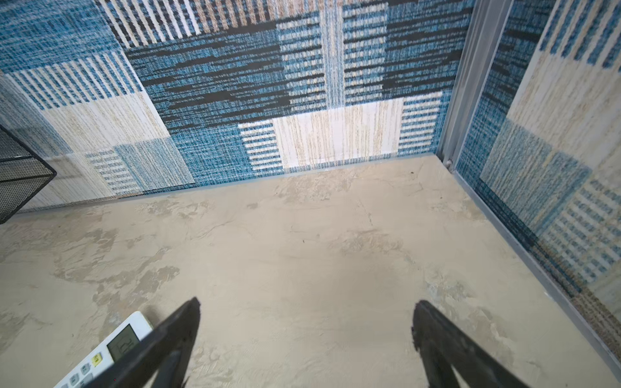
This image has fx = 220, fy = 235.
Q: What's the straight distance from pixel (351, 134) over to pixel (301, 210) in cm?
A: 18.8cm
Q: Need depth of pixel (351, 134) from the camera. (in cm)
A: 45.6cm
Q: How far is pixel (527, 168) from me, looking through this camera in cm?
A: 30.4cm
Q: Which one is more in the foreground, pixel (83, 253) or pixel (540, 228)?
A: Pixel (540, 228)
